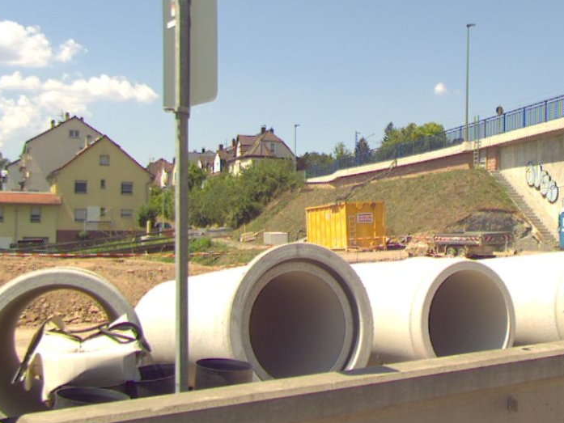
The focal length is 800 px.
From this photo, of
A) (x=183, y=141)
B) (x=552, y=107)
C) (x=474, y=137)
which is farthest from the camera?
(x=474, y=137)

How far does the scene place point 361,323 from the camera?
6737mm

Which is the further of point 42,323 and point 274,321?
point 274,321

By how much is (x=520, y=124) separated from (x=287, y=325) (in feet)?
146

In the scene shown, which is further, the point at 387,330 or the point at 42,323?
the point at 387,330

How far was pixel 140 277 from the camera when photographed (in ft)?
56.6

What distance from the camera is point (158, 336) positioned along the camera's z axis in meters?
8.05

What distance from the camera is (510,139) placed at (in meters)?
51.3

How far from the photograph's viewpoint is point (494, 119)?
52.5 meters

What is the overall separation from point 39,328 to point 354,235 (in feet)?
126

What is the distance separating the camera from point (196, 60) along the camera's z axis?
3270 mm

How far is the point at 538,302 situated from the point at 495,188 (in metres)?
42.4

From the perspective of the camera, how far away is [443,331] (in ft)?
26.0

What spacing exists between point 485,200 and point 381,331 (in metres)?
41.1

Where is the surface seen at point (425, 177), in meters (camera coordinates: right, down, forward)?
(9.95, -2.25, 54.83)

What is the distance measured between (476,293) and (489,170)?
44.5m

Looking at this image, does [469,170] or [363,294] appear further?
[469,170]

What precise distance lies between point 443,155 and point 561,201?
48.0 ft

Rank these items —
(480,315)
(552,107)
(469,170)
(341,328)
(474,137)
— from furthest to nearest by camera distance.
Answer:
(474,137) > (469,170) > (552,107) > (480,315) > (341,328)

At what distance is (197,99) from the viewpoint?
3295 millimetres

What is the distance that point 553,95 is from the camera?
45758 millimetres

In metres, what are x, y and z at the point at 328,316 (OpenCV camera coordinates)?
(0.43, 0.89, 7.09)

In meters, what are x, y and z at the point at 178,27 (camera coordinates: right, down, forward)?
(-0.41, -0.72, 3.29)
